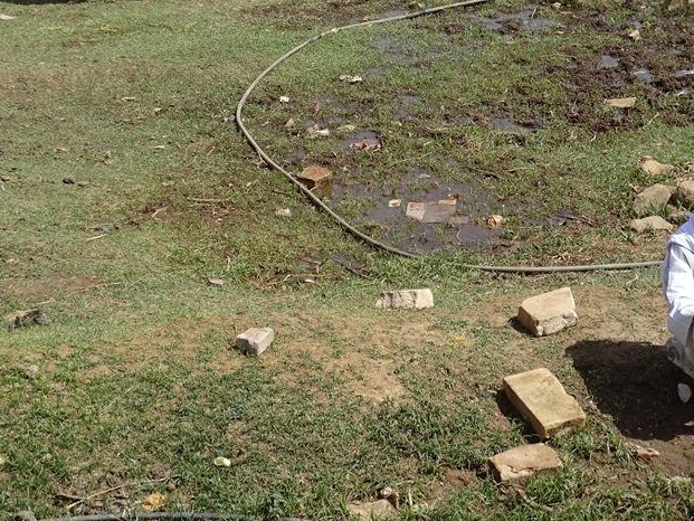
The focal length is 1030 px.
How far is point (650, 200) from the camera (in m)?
7.57
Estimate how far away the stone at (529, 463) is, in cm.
461.3
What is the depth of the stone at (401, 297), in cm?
623.8
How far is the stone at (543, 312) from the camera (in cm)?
577.0
